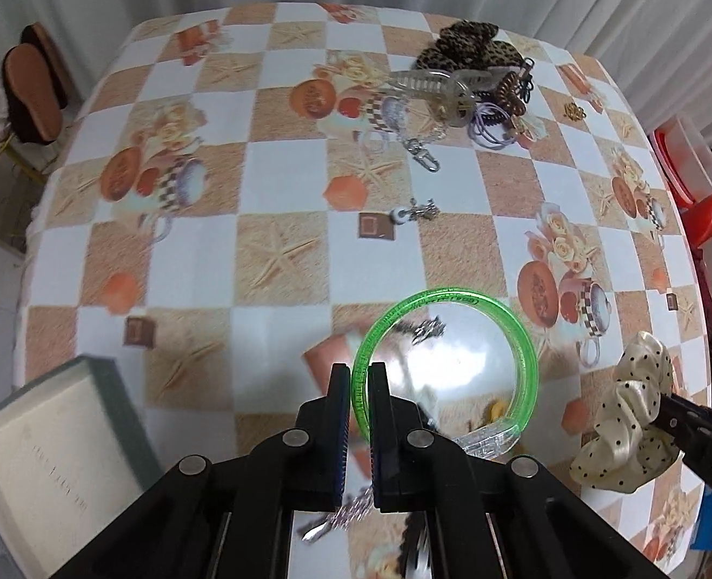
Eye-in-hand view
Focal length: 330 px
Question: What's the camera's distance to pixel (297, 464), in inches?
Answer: around 2.9 in

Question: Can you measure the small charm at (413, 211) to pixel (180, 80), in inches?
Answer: around 10.2 in

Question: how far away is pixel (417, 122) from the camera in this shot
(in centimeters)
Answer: around 26.0 cm

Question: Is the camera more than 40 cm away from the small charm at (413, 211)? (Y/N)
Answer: N

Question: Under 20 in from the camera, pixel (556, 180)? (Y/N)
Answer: Y

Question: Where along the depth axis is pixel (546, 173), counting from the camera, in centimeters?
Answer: around 26.7 cm

